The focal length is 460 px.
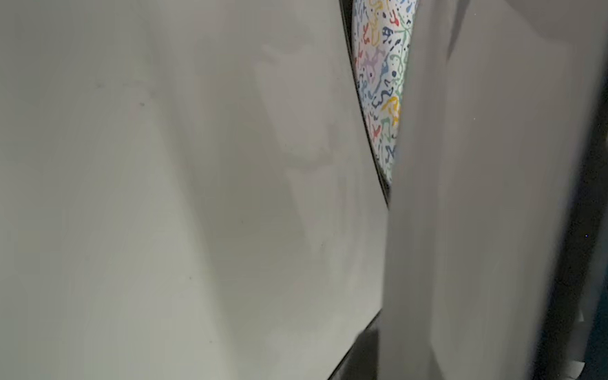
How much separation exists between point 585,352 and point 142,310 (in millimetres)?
651

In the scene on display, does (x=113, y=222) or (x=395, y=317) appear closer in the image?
(x=395, y=317)

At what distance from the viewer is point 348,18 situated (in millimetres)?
291

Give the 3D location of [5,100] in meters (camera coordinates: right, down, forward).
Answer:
(-0.091, -0.029, 0.168)

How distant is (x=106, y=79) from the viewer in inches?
7.42

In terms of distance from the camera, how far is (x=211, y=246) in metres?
0.229

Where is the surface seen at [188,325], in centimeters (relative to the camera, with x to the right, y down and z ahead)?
(-4.5, 5.1, 22.4)

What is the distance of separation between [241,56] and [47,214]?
9.9cm

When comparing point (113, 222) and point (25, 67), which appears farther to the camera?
point (113, 222)

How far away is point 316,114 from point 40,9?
143 millimetres

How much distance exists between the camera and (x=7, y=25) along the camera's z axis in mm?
165

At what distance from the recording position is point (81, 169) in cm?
18.7

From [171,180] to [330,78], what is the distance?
11.5cm

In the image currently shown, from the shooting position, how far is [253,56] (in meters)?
0.237

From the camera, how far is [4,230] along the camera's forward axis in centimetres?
17.2

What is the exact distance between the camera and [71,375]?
0.192 m

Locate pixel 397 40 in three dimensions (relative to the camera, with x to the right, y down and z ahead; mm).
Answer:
(70, -105, 330)

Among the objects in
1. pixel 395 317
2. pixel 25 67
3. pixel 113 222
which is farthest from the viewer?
pixel 113 222

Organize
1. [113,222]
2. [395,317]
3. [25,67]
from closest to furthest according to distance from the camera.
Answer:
[395,317] → [25,67] → [113,222]

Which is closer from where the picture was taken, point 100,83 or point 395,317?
point 395,317

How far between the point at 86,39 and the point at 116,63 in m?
0.012

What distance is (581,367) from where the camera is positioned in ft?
2.126

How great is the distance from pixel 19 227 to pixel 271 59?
0.407 feet
